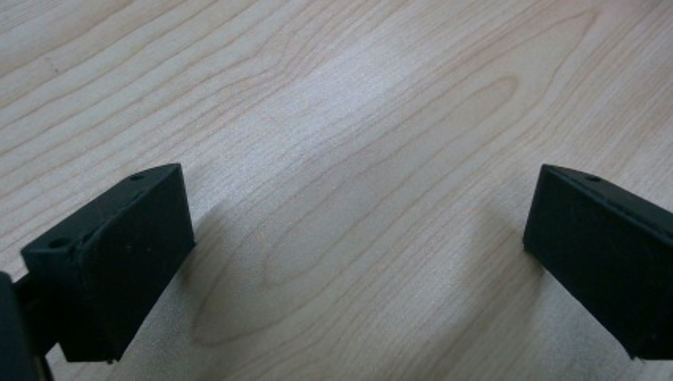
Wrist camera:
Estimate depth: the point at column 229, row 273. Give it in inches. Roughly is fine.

4 in

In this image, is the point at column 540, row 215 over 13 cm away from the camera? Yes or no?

No

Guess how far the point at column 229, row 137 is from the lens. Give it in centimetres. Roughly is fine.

11 cm

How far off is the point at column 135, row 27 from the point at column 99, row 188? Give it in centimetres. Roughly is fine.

6 cm

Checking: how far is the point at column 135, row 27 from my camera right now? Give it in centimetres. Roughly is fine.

12 cm

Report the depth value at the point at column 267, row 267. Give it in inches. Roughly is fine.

4 in

